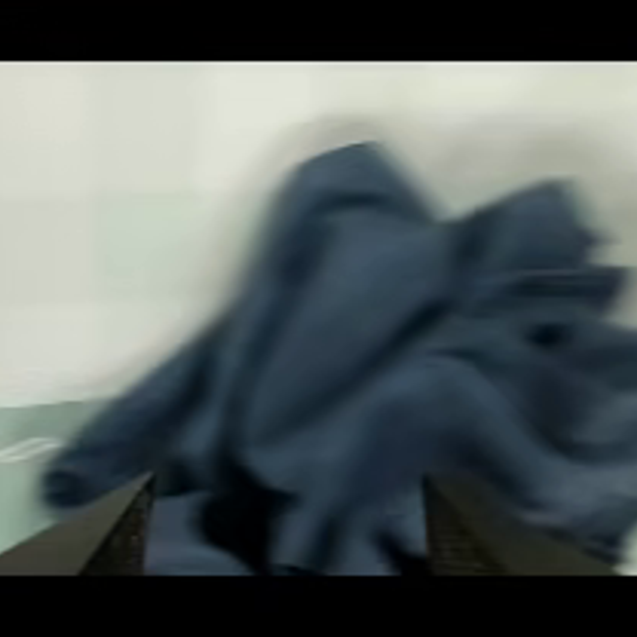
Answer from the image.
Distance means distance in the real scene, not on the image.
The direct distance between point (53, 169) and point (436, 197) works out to 15.6cm.
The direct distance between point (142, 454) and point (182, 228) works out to 10.3cm.
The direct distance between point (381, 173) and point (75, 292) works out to 13.4cm.
